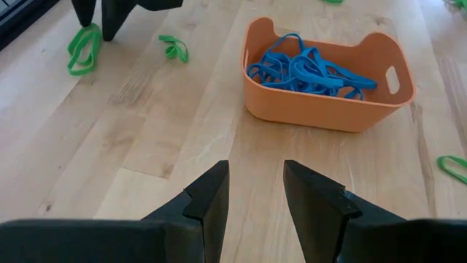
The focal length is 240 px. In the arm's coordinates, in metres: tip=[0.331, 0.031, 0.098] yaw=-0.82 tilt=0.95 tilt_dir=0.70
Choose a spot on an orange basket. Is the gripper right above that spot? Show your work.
Orange basket: pixel (339, 113)
Where the gripper would land: (239, 228)
Offset right in the picture ≈ 0.088 m
Offset up in the picture ≈ 0.090 m
Picture right, in the arm's axes = (cos(yaw), sin(yaw)) = (cos(-0.82), sin(-0.82)) = (0.682, -0.731)
Picture up, in the arm's axes = (-sin(yaw), cos(yaw)) = (0.731, 0.682)
Move = offset right · picture right + offset up · picture up = 0.088 · (0.682, -0.731) + 0.090 · (0.731, 0.682) = (0.126, -0.003) m
New position = tip + move = (0.331, 0.031) + (0.126, -0.003) = (0.457, 0.028) m
Length of the move = √(0.126² + (-0.003)²) = 0.126 m
Lined up (within 0.02 m)? 0.126 ≥ 0.02, so no
